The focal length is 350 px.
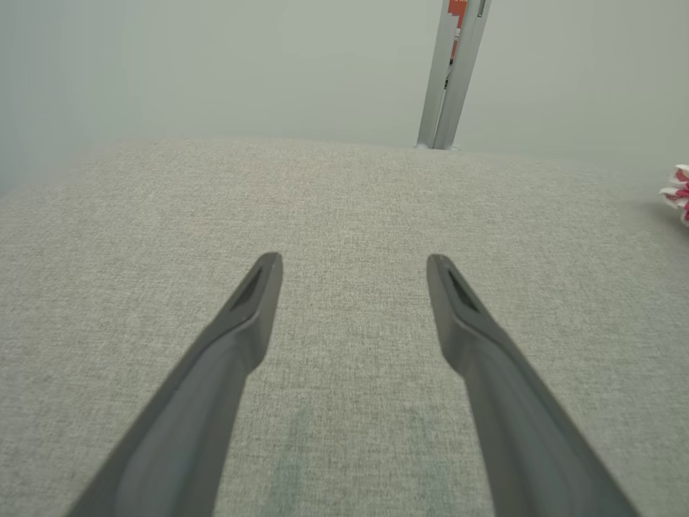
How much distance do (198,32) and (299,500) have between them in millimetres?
672

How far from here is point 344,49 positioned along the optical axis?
580 mm

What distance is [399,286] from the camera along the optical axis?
0.680 feet

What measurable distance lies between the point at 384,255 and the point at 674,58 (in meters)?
0.754

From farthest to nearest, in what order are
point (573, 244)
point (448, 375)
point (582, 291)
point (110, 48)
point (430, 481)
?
point (110, 48), point (573, 244), point (582, 291), point (448, 375), point (430, 481)

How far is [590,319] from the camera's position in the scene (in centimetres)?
19.6

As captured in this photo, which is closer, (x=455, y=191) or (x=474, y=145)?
(x=455, y=191)

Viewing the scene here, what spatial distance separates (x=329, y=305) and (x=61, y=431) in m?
0.130

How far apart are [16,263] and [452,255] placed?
279 mm

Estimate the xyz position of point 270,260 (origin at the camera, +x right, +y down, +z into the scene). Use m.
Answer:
(-0.021, 0.000, 0.102)

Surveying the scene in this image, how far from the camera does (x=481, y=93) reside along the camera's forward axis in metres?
0.631

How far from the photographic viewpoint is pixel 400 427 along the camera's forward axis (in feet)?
0.493

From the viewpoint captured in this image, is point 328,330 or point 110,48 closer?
point 328,330

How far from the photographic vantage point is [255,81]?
2.007 feet

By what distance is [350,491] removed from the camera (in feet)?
0.437

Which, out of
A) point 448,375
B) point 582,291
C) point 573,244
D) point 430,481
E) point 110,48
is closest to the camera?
point 430,481

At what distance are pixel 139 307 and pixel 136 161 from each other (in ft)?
0.643

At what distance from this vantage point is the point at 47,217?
9.91 inches

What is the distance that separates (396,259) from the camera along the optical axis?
223mm

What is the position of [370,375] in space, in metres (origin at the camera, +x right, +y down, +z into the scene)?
(0.013, 0.055, 0.166)

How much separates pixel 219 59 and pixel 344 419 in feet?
2.093

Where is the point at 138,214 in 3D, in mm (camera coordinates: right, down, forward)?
(-150, -32, 252)

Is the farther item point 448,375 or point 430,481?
point 448,375
